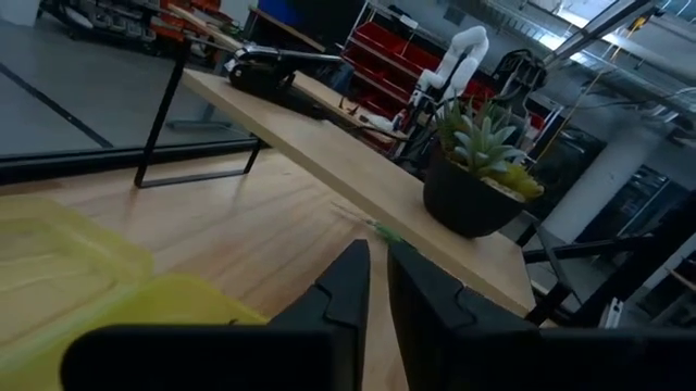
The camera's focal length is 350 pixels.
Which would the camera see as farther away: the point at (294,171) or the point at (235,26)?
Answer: the point at (235,26)
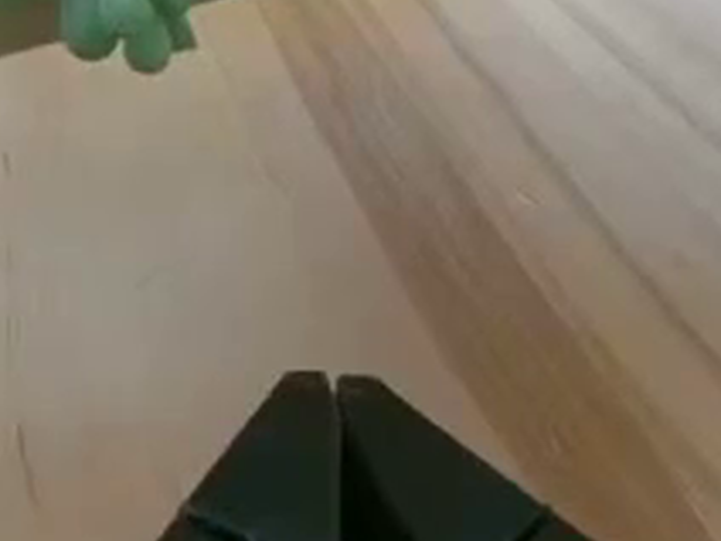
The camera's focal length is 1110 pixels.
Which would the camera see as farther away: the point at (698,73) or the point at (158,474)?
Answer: the point at (698,73)
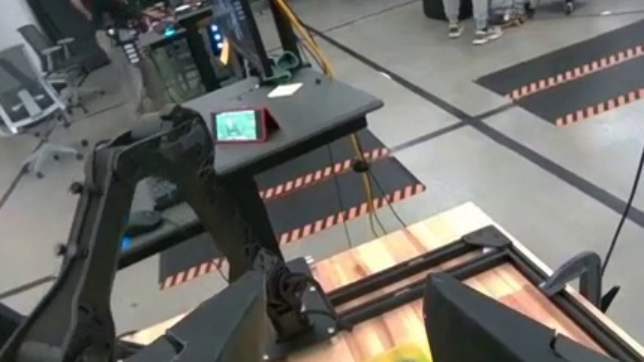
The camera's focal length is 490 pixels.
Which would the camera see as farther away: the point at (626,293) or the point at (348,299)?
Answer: the point at (626,293)
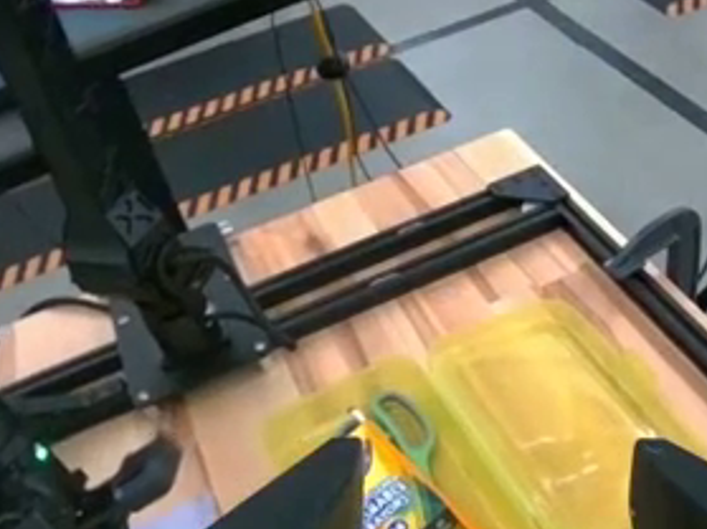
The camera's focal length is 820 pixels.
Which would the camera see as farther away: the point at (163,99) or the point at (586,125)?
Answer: the point at (163,99)
